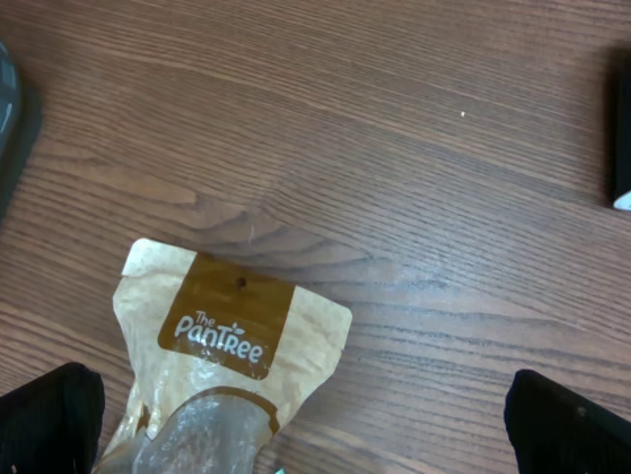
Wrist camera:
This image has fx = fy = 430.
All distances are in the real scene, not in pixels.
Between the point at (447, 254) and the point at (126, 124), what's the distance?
253 mm.
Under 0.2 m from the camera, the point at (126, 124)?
No.
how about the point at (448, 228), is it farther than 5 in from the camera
Yes.
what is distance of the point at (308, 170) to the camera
309 mm.
